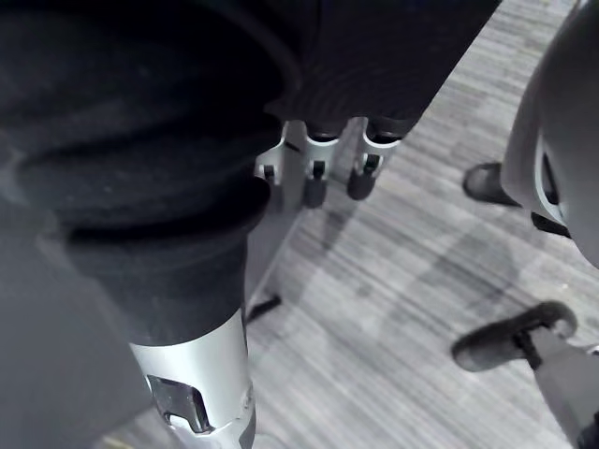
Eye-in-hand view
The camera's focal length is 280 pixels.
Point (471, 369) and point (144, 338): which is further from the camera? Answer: point (471, 369)
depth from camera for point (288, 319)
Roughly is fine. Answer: 69 cm
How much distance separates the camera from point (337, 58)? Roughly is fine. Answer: 6 cm
